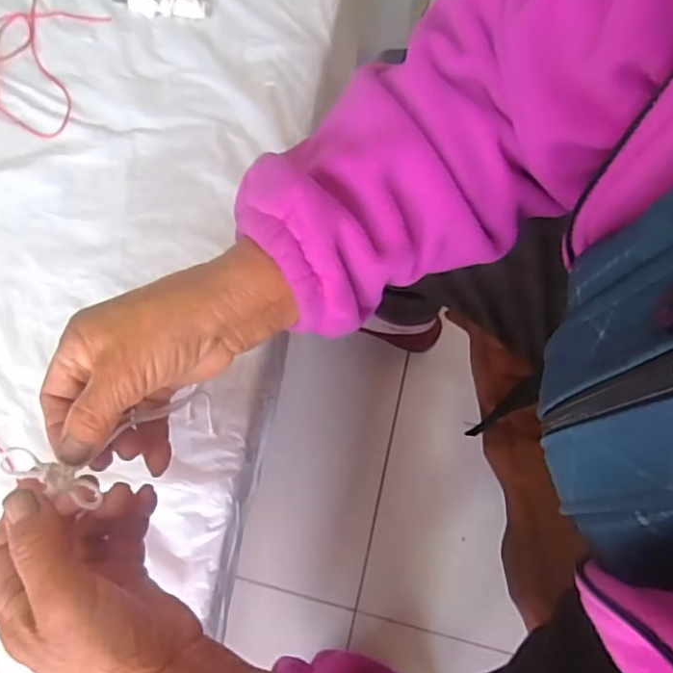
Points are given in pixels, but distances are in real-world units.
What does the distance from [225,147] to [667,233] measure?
0.354m

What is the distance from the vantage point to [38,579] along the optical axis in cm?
22.6

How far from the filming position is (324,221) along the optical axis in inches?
10.89

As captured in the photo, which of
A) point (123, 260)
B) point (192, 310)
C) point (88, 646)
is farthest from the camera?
point (123, 260)

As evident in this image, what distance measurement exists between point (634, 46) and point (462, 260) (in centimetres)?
13.8

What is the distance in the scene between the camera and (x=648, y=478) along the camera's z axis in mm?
193

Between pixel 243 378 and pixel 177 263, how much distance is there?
0.100 metres

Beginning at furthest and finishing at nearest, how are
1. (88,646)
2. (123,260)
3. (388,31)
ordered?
(388,31) > (123,260) > (88,646)

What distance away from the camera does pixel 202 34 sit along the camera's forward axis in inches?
18.93

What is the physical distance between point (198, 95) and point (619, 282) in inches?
14.81

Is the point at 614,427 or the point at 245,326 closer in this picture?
the point at 614,427

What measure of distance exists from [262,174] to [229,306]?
0.070 m

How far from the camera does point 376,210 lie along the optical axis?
0.956 feet

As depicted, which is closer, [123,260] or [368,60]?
[123,260]

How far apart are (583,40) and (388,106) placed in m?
0.090

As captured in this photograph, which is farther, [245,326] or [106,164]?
[106,164]

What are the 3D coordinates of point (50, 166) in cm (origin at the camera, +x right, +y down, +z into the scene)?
(-22.6, -13.3, 43.3)

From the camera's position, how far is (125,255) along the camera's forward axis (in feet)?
1.369

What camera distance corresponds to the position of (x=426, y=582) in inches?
30.05

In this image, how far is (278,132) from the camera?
462 mm

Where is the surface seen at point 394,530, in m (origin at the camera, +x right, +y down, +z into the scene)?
(0.072, 0.262, 0.779)

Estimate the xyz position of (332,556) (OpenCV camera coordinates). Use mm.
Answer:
(-10, 293, 762)

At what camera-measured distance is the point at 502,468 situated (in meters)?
0.567
